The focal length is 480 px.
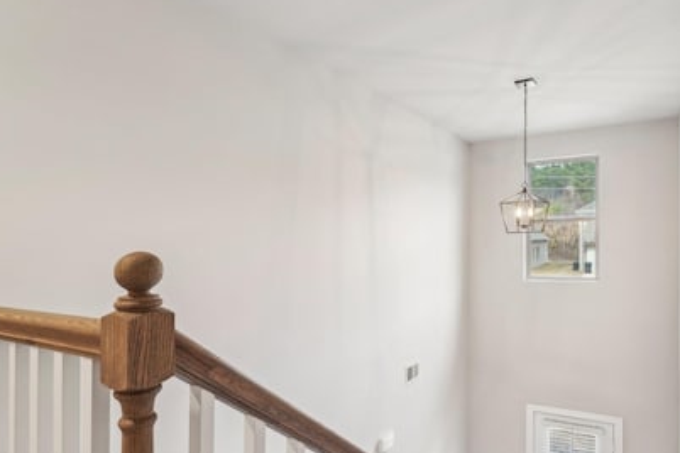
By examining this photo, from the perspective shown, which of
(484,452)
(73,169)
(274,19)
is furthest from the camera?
(484,452)

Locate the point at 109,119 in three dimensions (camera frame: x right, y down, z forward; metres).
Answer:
(-0.95, -0.44, 2.22)

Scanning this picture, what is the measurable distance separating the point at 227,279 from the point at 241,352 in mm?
405

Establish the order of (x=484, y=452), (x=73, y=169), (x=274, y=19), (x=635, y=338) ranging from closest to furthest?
1. (x=73, y=169)
2. (x=274, y=19)
3. (x=635, y=338)
4. (x=484, y=452)

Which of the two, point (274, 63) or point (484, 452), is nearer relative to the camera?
point (274, 63)

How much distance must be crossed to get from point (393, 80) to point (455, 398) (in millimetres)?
3436

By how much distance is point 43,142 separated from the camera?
2.04 meters

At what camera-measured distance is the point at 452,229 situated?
204 inches

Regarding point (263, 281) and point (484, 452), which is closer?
point (263, 281)

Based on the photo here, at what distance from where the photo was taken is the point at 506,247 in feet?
17.3

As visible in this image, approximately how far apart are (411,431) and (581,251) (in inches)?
102

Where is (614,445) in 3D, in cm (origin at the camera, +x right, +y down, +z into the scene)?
(280, 224, 446)

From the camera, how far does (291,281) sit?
305 centimetres

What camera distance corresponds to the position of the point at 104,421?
85 cm

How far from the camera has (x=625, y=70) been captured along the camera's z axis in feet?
10.5

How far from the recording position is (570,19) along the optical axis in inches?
101

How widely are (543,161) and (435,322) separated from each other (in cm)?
216

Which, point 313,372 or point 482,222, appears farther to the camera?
point 482,222

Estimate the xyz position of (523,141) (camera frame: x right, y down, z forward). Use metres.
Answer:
(2.04, -0.94, 5.17)

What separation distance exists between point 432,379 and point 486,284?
1.37m

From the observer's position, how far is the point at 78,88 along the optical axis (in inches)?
84.1

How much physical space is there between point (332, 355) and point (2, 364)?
2.50m

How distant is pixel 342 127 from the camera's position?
3.55m
